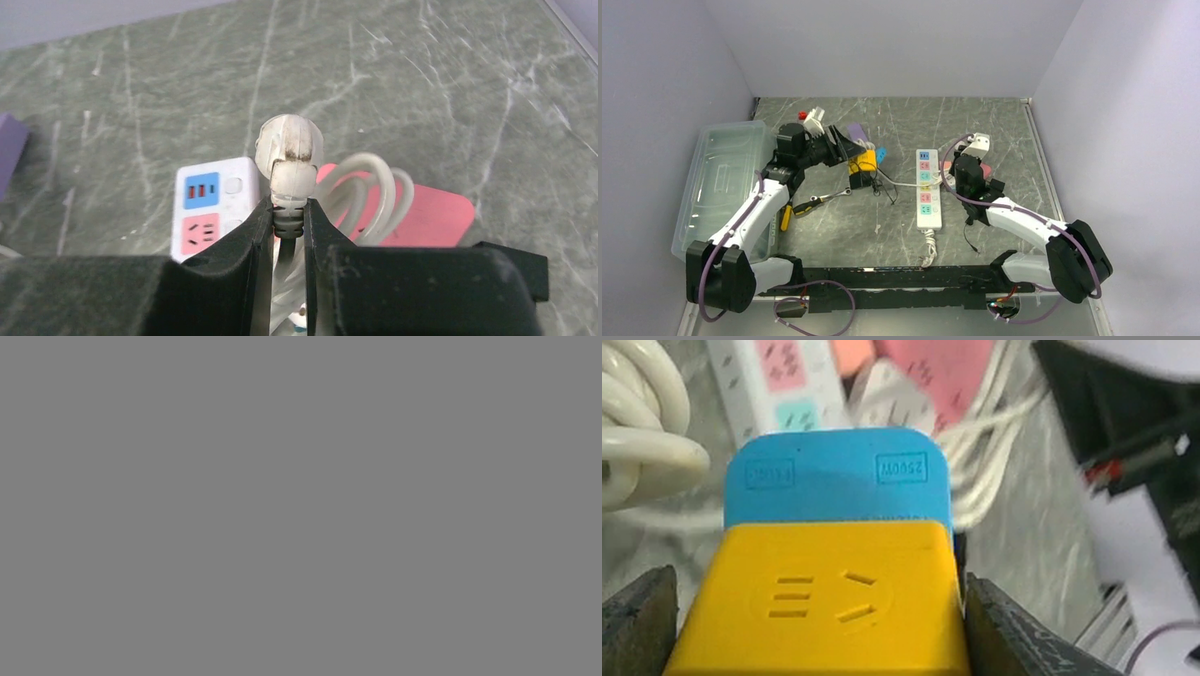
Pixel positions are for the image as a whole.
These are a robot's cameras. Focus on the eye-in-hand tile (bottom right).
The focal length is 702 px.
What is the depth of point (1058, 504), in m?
0.75
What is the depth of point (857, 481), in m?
0.20
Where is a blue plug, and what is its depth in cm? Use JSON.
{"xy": [834, 480], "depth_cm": 20.3}
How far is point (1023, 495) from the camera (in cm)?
69.4
